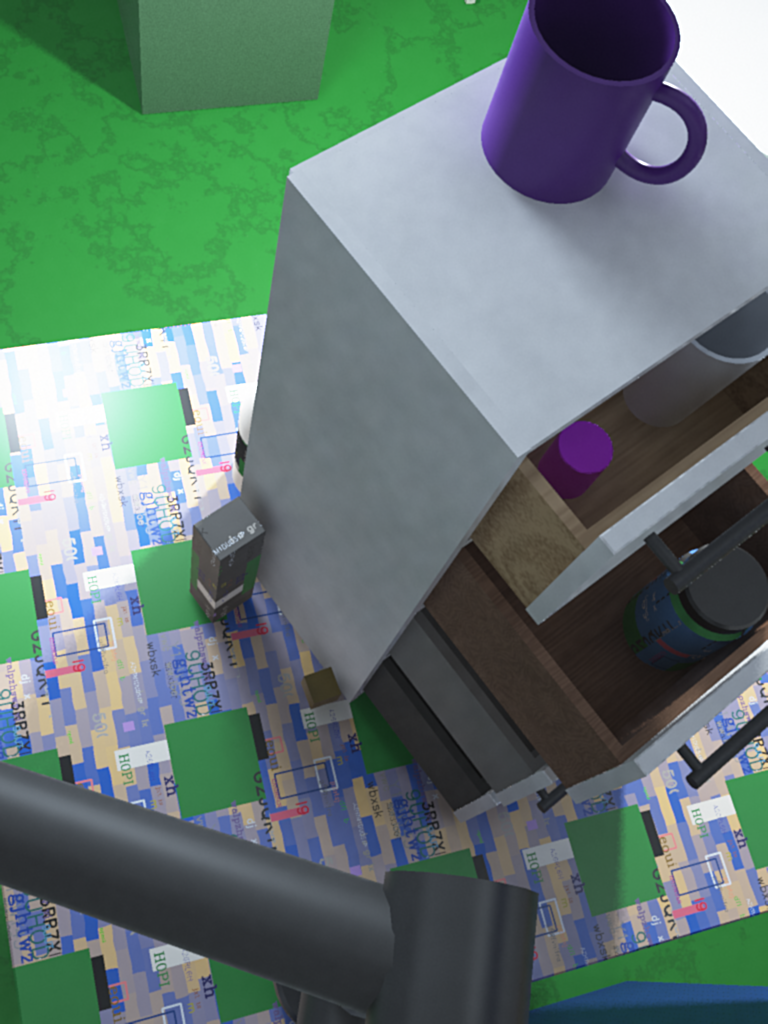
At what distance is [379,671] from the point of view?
1012 mm

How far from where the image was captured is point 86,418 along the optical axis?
1.153 m

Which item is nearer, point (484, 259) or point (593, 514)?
point (484, 259)

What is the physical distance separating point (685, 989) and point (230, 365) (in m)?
1.055

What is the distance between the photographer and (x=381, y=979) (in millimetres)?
575

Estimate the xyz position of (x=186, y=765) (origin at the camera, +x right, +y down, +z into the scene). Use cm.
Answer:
(-18.2, 23.3, 104.6)

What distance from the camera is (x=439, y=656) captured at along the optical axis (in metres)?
0.862

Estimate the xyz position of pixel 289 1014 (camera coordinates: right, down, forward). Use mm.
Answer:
(-79, 423, 955)

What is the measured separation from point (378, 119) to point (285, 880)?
6.706ft

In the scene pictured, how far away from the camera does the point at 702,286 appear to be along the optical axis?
2.037 ft

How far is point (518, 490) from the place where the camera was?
2.018 ft

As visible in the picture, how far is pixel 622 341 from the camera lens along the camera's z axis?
1.964ft

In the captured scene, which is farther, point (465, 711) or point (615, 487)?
point (465, 711)

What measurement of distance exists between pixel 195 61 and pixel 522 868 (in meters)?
1.707

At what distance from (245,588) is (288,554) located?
0.325 feet

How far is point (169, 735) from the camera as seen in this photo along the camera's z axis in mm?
1053
